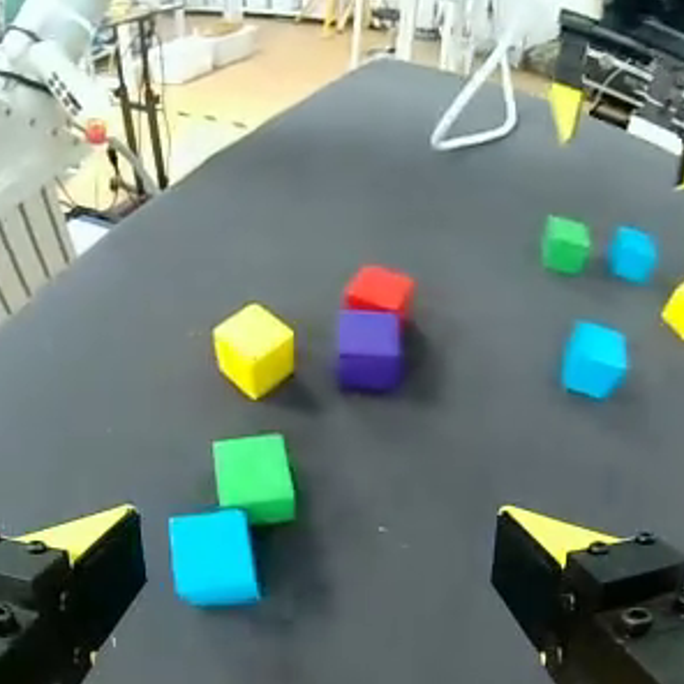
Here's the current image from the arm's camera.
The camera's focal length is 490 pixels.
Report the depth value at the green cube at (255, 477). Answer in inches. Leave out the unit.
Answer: 7.5
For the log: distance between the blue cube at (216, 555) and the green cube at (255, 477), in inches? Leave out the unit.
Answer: 1.5
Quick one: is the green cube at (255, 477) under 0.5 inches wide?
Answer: no
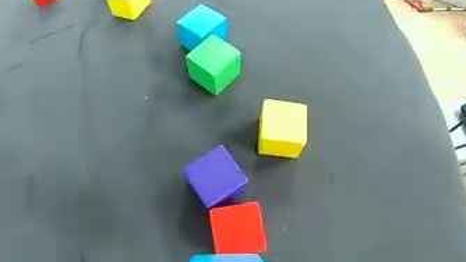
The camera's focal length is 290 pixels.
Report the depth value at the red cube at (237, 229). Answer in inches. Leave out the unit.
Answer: 6.7
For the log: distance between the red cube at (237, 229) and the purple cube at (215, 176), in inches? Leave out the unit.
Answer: 1.4
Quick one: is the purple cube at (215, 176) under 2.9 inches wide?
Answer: yes
